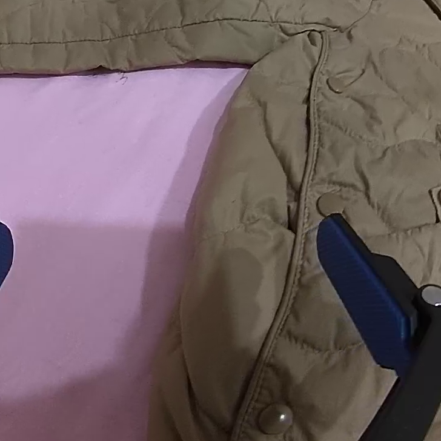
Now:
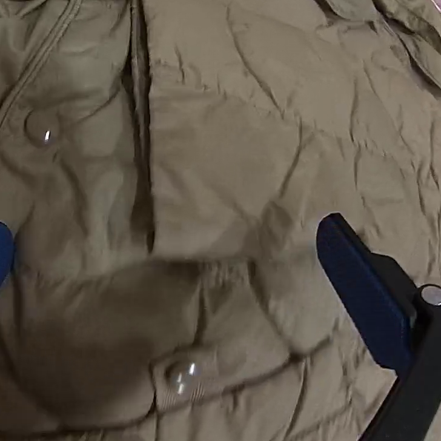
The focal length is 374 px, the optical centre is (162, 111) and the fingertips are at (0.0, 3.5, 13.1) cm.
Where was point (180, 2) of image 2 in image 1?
[375, 34]
